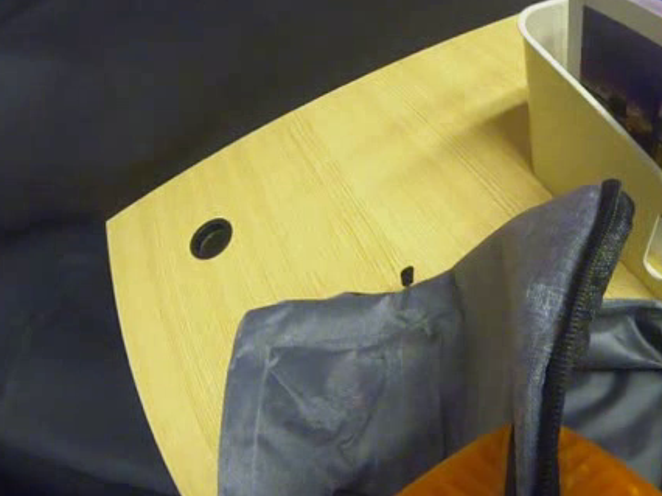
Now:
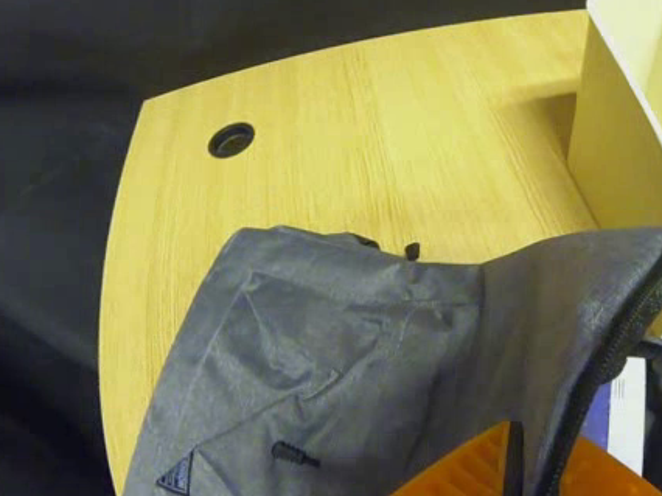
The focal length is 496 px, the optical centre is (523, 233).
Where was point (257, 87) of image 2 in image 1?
[215, 180]
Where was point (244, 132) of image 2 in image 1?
[220, 228]
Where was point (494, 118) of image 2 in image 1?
[453, 149]
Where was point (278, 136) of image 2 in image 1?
[255, 221]
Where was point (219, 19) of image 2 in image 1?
[159, 119]
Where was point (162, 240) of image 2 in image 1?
[181, 345]
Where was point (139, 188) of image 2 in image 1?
[137, 302]
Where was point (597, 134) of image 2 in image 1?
[556, 138]
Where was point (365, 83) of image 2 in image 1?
[318, 146]
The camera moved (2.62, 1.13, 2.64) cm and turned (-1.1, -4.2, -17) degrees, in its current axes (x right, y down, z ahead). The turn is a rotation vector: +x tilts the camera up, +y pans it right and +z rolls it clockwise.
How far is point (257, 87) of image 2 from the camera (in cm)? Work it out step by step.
Match in image 1: (215, 180)
Lens distortion: too large to triangulate
Estimated depth ≈ 54.5 cm
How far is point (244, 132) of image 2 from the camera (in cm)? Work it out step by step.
Match in image 1: (220, 228)
Lens distortion: too large to triangulate
Estimated depth ≈ 49.5 cm
